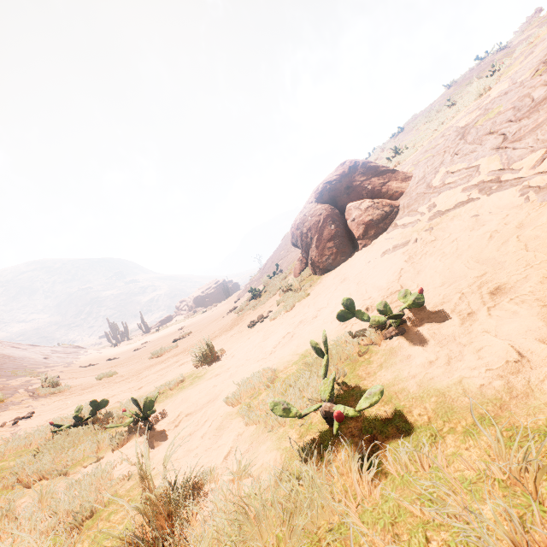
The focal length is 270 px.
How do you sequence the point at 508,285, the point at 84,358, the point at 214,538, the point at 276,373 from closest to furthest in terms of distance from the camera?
the point at 214,538, the point at 508,285, the point at 276,373, the point at 84,358

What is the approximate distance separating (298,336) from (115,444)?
2496 mm

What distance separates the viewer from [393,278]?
155 inches

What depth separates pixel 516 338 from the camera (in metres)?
1.76

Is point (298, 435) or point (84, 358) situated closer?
point (298, 435)

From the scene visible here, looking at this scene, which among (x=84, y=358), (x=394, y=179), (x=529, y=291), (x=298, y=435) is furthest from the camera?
(x=84, y=358)

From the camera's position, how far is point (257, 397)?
2.68 m

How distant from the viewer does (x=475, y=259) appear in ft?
10.2

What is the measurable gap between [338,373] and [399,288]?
67.9 inches

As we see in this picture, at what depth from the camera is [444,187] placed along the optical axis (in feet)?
18.4

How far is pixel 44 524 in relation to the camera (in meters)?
1.88

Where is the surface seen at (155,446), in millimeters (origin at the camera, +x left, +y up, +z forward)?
(1128, -1649, 2605)

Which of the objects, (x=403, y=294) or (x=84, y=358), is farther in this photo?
(x=84, y=358)

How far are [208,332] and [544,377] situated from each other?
31.2ft

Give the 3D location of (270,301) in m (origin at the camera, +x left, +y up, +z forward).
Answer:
(0.09, -0.86, 8.46)

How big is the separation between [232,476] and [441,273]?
10.1 ft

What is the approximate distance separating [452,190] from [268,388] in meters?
5.21

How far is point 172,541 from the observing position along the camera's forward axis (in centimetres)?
125

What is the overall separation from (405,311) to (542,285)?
108 centimetres

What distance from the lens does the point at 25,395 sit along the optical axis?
637 cm

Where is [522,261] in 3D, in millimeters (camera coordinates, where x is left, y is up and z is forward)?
(-2320, 107, 2547)

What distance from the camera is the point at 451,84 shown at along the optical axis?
15.0m

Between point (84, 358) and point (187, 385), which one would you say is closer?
point (187, 385)
